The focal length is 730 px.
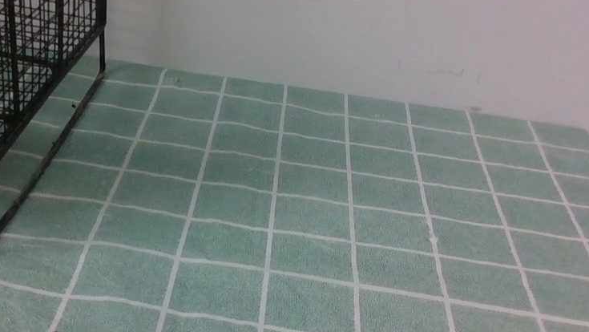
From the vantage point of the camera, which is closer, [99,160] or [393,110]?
[99,160]

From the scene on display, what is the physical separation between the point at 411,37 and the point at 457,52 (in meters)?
0.038

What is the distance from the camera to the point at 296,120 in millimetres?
563

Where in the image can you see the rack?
(18,20)

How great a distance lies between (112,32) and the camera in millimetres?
591

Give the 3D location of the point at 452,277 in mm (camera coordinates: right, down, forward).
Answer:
(90, 64, 421)

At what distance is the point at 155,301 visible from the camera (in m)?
0.366

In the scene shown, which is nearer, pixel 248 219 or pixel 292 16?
pixel 248 219

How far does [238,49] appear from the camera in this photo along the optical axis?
591 mm

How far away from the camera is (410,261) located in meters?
0.428

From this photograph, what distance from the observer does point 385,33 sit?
1.898ft

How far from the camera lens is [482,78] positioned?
59.3cm

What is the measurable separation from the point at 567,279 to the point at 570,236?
0.048 meters

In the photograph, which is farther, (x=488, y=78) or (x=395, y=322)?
(x=488, y=78)

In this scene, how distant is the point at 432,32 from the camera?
22.69 inches

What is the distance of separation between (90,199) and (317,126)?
19.3cm

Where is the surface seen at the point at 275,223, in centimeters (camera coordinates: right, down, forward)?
(-1.2, 3.5, 44.4)

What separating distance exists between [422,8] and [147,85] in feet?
0.723
